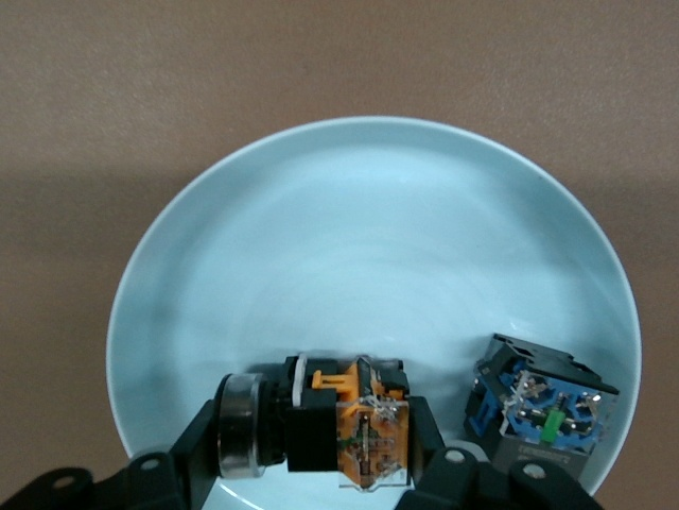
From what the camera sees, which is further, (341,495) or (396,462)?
(341,495)

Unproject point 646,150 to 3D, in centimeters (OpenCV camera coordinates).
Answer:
(10.4, -3.7, 13.9)

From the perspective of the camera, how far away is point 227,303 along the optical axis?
0.153 metres

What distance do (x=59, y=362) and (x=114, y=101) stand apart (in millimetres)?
104

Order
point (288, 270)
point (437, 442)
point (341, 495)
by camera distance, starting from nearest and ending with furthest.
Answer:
point (437, 442)
point (288, 270)
point (341, 495)

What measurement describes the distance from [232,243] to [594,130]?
0.131 metres

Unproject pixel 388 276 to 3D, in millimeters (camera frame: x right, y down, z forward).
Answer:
(17, 6, 149)

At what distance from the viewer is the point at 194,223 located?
0.457 ft

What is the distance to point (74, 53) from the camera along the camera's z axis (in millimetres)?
137

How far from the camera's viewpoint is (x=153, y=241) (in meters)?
0.135

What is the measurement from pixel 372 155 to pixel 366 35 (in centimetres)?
3.9

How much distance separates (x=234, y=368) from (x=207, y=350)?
13mm

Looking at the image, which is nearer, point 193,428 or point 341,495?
point 193,428

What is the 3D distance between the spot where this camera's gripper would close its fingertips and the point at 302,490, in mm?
34

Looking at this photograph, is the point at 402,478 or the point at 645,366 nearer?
the point at 402,478

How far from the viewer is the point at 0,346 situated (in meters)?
0.162

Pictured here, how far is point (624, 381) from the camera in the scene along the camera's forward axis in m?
0.141

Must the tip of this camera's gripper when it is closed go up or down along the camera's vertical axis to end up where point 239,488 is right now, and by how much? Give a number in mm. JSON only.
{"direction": "down", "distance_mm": 33}

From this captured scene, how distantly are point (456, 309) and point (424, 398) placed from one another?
35 millimetres

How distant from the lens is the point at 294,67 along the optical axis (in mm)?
136

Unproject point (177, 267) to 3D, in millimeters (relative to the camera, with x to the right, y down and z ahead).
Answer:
(-59, 3, 145)

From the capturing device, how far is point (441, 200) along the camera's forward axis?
141 mm

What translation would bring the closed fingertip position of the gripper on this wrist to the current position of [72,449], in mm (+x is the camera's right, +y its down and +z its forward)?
(-104, 18, 8)

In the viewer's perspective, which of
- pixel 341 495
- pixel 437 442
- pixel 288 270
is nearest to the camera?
pixel 437 442

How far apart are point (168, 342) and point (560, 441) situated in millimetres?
141

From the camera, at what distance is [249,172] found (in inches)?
5.30

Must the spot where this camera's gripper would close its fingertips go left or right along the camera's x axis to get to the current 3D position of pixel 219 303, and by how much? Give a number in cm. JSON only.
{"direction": "left", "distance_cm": 3.6}
